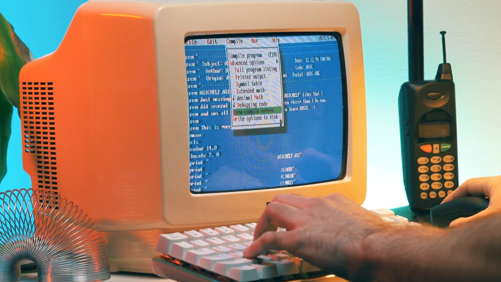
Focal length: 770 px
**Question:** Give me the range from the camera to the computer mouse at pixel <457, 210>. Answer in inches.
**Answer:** 35.3in

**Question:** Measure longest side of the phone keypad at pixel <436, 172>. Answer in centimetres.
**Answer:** 7.5cm

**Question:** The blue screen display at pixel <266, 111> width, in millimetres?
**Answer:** 198mm

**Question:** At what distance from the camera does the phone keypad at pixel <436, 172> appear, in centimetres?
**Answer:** 107.7cm

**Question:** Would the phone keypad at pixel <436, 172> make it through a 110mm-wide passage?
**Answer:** yep

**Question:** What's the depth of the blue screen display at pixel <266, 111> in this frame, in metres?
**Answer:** 0.895m

